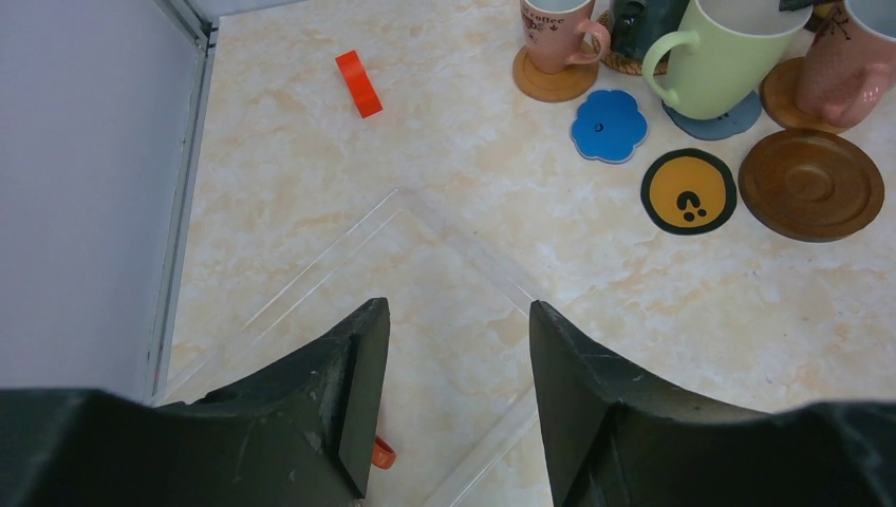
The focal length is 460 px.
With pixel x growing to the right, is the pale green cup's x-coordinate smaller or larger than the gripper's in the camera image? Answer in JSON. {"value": "larger"}
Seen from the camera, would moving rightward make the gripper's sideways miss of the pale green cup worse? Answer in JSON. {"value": "no"}
